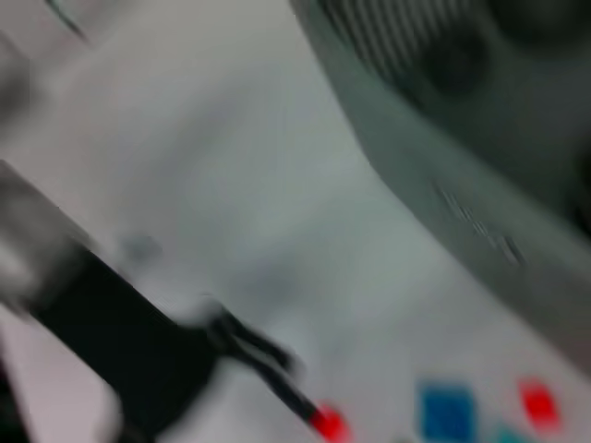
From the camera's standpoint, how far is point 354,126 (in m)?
0.371

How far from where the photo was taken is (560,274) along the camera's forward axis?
23.6cm

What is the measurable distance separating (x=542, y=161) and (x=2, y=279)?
1.083ft

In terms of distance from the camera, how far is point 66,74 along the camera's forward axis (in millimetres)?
607

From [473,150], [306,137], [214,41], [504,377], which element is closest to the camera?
[504,377]

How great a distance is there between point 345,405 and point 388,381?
0.032 metres

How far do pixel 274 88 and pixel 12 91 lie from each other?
330mm

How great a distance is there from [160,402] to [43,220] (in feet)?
0.329

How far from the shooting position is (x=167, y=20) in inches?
22.89

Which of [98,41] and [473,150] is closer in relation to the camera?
[473,150]

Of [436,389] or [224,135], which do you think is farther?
[224,135]

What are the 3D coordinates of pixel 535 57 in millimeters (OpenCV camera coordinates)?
(169, -120, 409)

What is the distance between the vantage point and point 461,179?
25.4 cm

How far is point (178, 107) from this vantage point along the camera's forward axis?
20.76 inches

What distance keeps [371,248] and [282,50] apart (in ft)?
0.708

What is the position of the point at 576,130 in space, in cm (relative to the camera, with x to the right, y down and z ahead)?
(18.4, -6.2, 37.8)

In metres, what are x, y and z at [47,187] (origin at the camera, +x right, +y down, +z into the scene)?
(-0.248, -0.035, 0.550)

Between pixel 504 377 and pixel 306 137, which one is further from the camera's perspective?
pixel 306 137

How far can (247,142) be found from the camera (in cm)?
48.2

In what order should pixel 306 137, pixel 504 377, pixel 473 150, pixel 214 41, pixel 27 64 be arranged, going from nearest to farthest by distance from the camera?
pixel 504 377, pixel 473 150, pixel 306 137, pixel 214 41, pixel 27 64

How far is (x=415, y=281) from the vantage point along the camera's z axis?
38.3 centimetres

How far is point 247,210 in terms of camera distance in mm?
455

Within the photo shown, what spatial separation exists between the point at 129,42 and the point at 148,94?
3.14 inches
